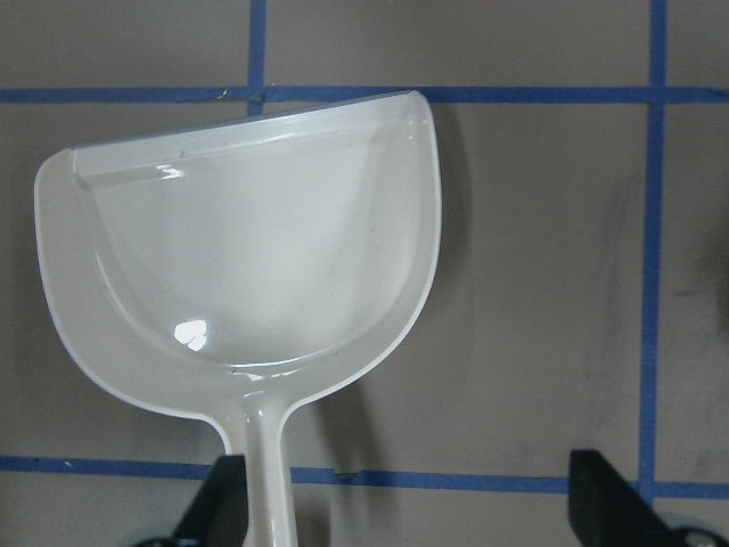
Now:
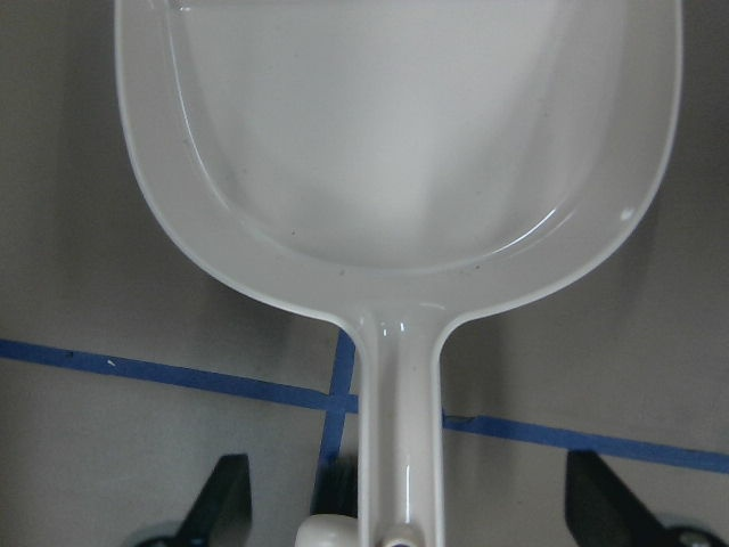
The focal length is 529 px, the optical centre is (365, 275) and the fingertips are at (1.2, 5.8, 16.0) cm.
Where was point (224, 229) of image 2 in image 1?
[133, 353]
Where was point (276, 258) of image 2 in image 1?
[178, 367]
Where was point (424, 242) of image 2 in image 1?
[297, 337]
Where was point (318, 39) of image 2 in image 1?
[197, 194]
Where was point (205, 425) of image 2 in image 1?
[147, 505]
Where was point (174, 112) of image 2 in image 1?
[91, 265]
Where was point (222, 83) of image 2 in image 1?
[127, 237]
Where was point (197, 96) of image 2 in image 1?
[109, 249]
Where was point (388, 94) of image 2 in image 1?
[254, 228]
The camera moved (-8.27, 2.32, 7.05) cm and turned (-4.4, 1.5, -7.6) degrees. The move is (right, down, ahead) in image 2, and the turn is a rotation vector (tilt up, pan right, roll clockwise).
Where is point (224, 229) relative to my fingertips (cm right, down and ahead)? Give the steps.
In image 1: (133, 353)
Lens distortion: small
Corrected for the turn = (133, 353) rotated by (4.4, -1.5, 7.6) degrees = (112, 280)
Disparity in x = 112 − 224 = -112 px
Pixels from centre = 112 − 365 = -253 px
Depth = (focal length × move right − pixels from centre × move ahead) / disparity = (529 × (-8.27) − (-253) × 7.05) / (-112) = (-4374.83 − (-1783.65)) / (-112) = -2591.18 / (-112) = 23.1 cm
Right of the camera = (x − centre x) × depth / focal length = (224 − 365) × 23.1 / 529 = -6.2 cm
Down from the camera = (y − centre y) × depth / focal length = (229 − 275) × 23.1 / 529 = -2.0 cm
Offset = (right, down, depth) − fingertips = (-6.2, -2.0, 23.1) − (1.2, 5.8, 16.0) = (-7.4, -7.8, 7.1) cm
Between the fingers? no
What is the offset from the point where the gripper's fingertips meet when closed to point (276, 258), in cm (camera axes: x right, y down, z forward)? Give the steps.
In image 1: (178, 367)
Lens distortion: small
Corrected for the turn = (178, 367) rotated by (4.4, -1.5, 7.6) degrees = (156, 300)
Disparity in x = 156 − 276 = -120 px
Pixels from centre = 156 − 365 = -209 px
Depth = (focal length × move right − pixels from centre × move ahead) / disparity = (529 × (-8.27) − (-209) × 7.05) / (-120) = (-4374.83 − (-1473.45)) / (-120) = -2901.38 / (-120) = 24.2 cm
Right of the camera = (x − centre x) × depth / focal length = (276 − 365) × 24.2 / 529 = -4.1 cm
Down from the camera = (y − centre y) × depth / focal length = (258 − 275) × 24.2 / 529 = -0.8 cm
Offset = (right, down, depth) − fingertips = (-4.1, -0.8, 24.2) − (1.2, 5.8, 16.0) = (-5.3, -6.6, 8.2) cm
Between the fingers? no
